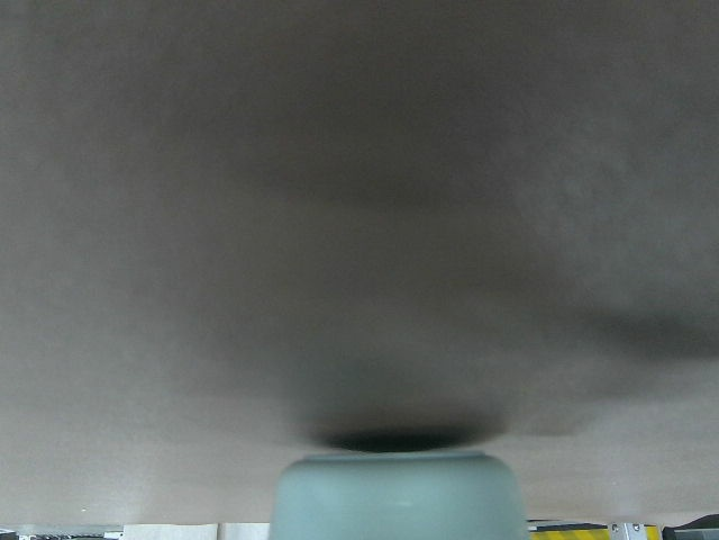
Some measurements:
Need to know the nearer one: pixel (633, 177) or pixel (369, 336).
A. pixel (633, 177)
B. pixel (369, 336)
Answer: A.
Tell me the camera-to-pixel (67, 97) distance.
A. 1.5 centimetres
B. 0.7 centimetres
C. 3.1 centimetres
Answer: C.
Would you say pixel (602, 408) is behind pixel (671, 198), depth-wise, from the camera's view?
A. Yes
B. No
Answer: A.
